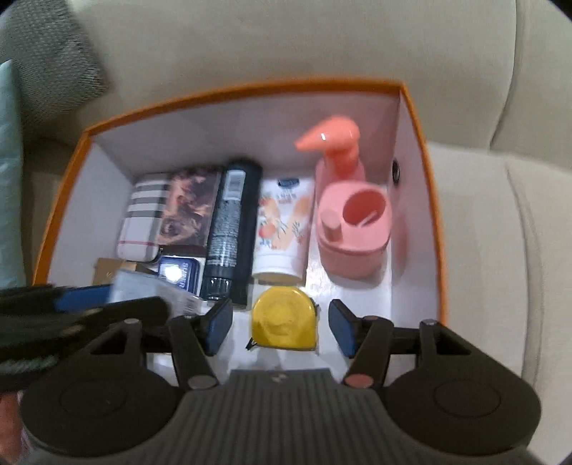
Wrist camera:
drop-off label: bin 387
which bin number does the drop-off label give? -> The label says bin 387.
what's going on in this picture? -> A black robot gripper is reaching over a light-coloured box that holds a mix of small items, set on a pale cushioned surface.
Can I get the width of the thing at (282, 322)? -> About 5.3 centimetres
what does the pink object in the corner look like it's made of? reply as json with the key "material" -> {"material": "plastic"}
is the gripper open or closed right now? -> The gripper is open, with a gap between its two black fingertips.
